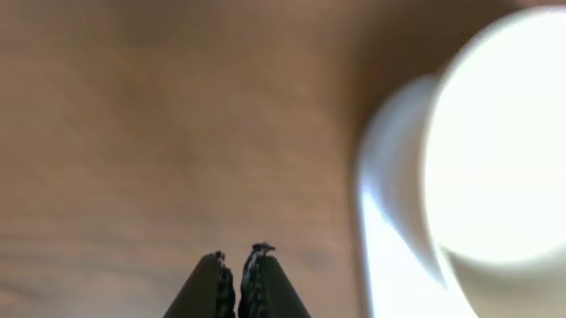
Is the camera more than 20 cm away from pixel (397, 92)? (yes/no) Yes.
